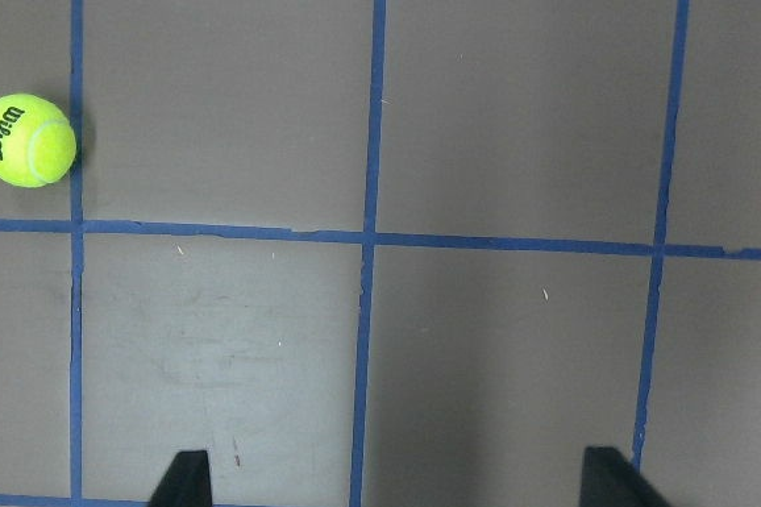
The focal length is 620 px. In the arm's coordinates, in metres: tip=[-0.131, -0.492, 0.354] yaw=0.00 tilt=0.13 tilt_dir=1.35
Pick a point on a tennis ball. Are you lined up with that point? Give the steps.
Tennis ball: pixel (25, 137)
Going straight down, the gripper lands at: (362, 325)
Gap right in the image ≈ -0.241 m
Gap up in the image ≈ 0.144 m
Image right, in the arm's axes = (cos(yaw), sin(yaw)) = (cos(0.00), sin(0.00)) = (1.000, 0.000)
Image up, in the arm's axes = (-sin(yaw), cos(yaw)) = (0.000, 1.000)
Move = gap right × image right + gap up × image up = -0.241 × (1.000, 0.000) + 0.144 × (0.000, 1.000) = (-0.241, 0.144) m
New position = tip + move = (-0.131, -0.492) + (-0.241, 0.144) = (-0.372, -0.348) m
Distance to move = √((-0.241)² + 0.144²) = 0.281 m
Lined up (within 0.02 m)? 0.281 ≥ 0.02, so no
